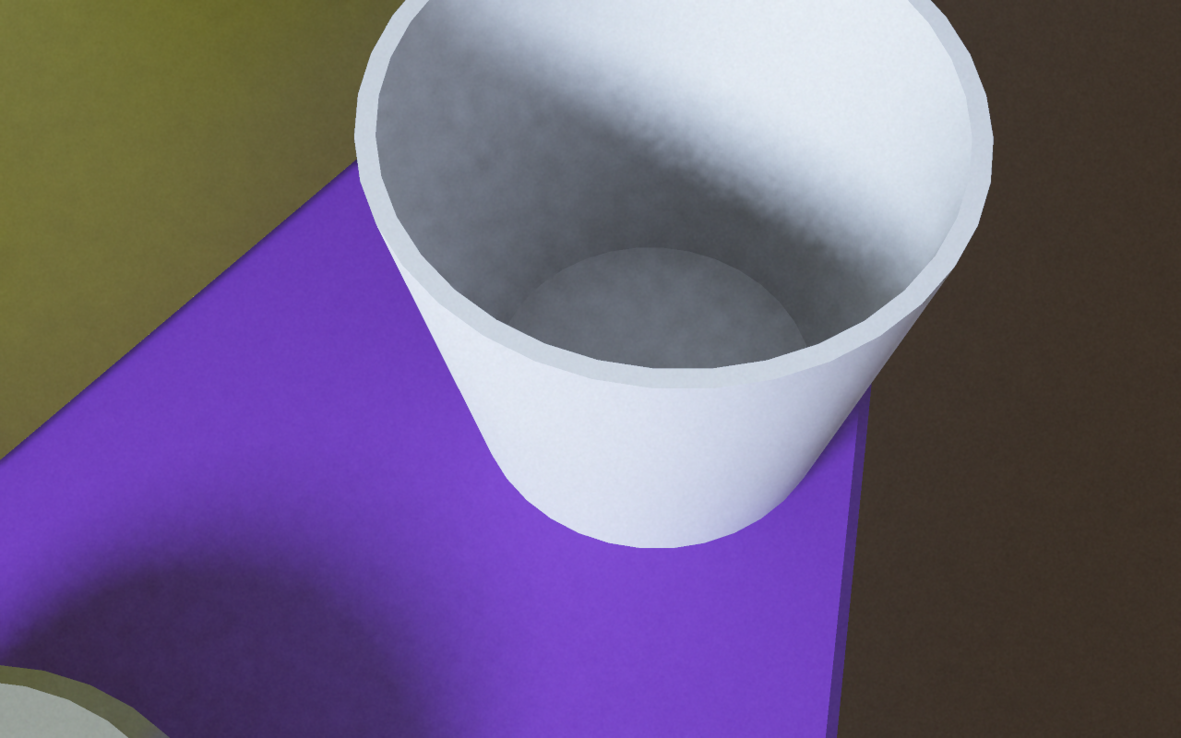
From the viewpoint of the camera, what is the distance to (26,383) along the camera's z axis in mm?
288

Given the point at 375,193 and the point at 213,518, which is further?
the point at 213,518

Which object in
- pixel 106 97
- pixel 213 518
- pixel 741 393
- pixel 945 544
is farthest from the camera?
pixel 945 544

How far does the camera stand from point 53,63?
248 mm

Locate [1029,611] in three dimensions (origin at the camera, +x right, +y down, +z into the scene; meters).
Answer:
(0.333, 0.184, 1.276)

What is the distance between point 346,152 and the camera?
32.6cm

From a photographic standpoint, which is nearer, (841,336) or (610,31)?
(841,336)

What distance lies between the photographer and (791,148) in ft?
0.945

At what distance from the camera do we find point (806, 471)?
289 mm

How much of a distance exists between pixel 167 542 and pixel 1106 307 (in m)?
1.244

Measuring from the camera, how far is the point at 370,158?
236 mm

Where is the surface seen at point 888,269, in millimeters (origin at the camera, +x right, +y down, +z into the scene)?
(48, -16, 268)

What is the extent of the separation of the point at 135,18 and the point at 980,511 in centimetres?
114.0

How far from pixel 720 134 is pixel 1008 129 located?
1.290 m

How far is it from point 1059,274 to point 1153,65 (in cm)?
26.6

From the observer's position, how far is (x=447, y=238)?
0.900ft

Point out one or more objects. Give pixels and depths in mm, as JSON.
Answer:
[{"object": "cup", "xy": [670, 232], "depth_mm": 314}]

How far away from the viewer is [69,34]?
247 mm
